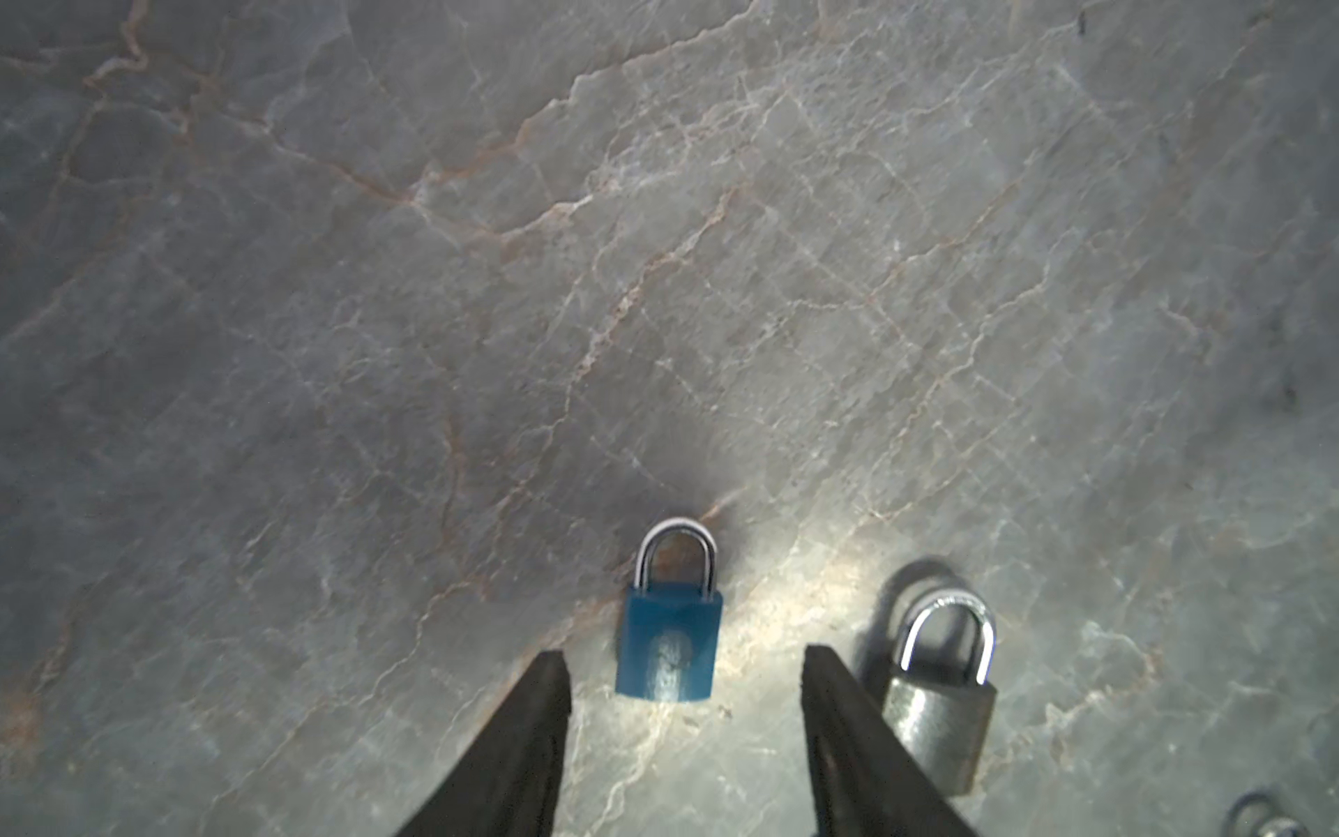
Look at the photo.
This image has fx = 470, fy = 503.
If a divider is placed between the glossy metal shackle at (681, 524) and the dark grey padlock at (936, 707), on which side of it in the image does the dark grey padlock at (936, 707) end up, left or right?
right
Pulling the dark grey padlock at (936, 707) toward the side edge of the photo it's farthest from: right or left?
left
